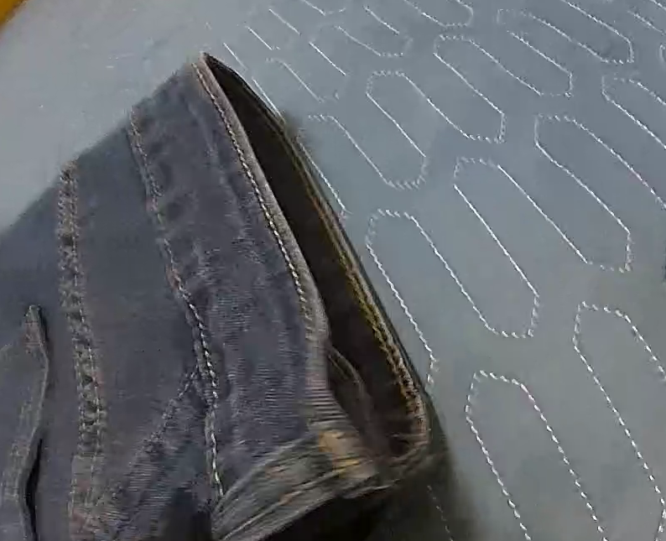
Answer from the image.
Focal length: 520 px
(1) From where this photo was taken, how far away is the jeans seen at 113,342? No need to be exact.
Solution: around 0.18m
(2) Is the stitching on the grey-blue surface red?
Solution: No, it's white.
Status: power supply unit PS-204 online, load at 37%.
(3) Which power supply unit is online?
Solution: The power supply unit online is PS-204.
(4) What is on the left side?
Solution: A pair of dark denim jeans
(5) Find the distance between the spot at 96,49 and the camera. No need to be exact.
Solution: around 0.51m
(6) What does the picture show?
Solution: Dark blue denim jeans, with the waistband visible, lie on a grey-blue surface stitched with elongated hexagon shapes.
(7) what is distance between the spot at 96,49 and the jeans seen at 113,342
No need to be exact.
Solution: around 0.47m
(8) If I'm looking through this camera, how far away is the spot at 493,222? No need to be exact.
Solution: around 0.19m
